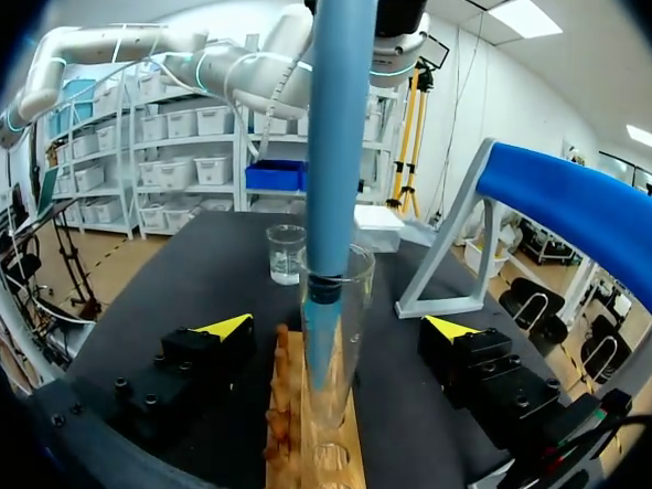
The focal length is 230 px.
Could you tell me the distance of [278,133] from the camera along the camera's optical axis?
152.2cm

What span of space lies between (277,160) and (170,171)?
3.309ft

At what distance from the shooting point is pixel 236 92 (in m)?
0.266

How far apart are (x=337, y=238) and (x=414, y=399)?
238mm

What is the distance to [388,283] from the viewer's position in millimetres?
403

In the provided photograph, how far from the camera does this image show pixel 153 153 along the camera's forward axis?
6.175 ft

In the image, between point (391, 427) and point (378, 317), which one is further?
point (378, 317)

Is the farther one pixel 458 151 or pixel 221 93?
pixel 458 151

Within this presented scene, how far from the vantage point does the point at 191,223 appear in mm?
558

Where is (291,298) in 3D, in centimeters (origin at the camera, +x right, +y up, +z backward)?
(-5.3, -8.3, -35.0)

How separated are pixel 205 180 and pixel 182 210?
33.9cm

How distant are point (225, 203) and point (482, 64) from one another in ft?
10.620

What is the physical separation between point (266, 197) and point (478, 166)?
2.059 metres

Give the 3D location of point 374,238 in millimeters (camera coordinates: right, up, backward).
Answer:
(102, 12, -483)

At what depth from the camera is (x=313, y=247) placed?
2.62 inches

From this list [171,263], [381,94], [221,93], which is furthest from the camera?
[381,94]

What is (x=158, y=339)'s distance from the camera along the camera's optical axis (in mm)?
232

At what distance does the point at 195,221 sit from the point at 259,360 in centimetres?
47.5

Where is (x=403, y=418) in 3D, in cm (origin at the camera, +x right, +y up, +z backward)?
(7.6, -18.0, -17.9)

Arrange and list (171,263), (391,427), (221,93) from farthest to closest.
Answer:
(171,263), (221,93), (391,427)

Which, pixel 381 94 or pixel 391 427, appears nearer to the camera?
pixel 391 427

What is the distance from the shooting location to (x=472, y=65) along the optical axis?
1646 mm

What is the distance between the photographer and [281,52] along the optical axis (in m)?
0.212
